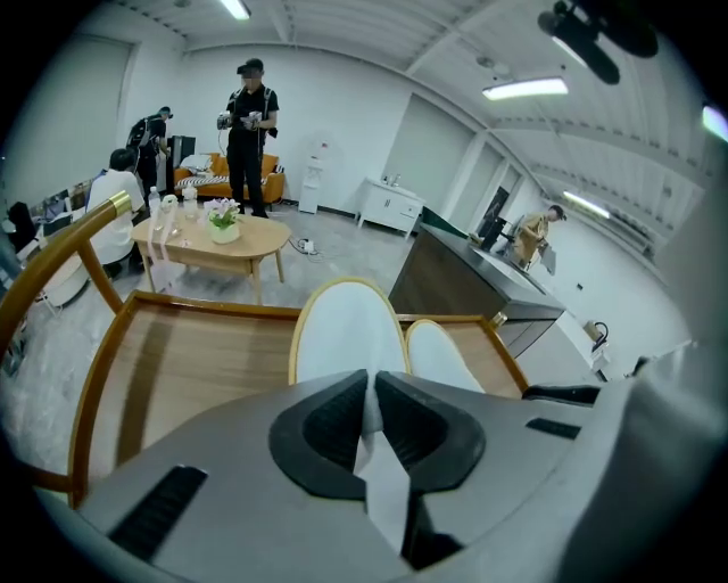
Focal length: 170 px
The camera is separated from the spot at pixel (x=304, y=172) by 221 cm.
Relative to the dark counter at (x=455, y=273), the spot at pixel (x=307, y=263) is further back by 101 cm.
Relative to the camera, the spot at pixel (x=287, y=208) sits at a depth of 247 cm.
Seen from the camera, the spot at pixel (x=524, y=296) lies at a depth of 39 cm.
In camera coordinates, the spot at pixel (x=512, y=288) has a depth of 40 cm.
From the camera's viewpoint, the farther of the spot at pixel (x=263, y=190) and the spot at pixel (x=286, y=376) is the spot at pixel (x=263, y=190).
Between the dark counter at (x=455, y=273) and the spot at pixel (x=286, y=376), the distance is 51 cm.
